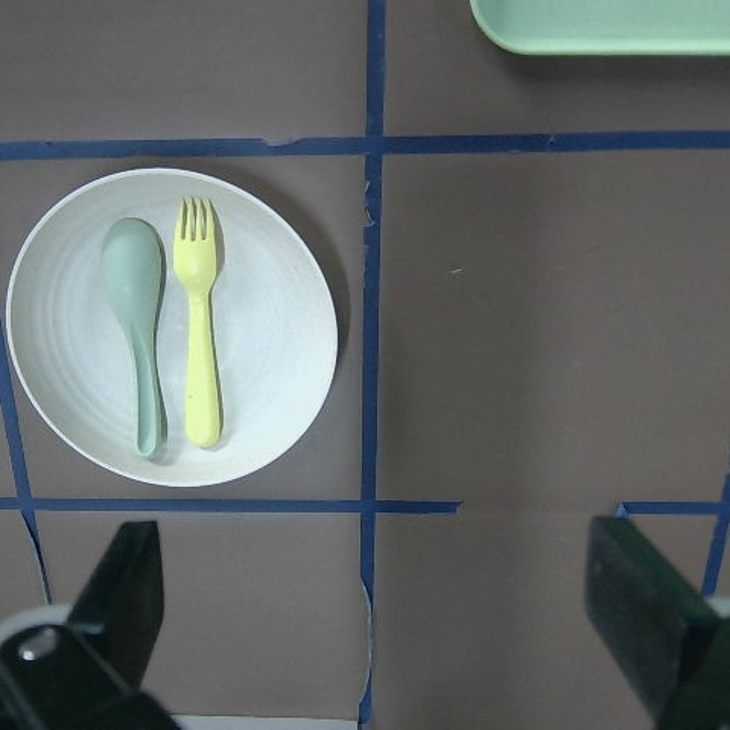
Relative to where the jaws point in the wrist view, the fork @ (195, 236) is 58 millimeters up.
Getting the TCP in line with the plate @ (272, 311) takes 48 millimeters left and 12 millimeters up.
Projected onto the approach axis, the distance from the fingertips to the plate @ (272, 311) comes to 289 millimeters.
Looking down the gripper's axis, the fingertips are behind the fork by 273 millimeters.
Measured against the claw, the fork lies left.
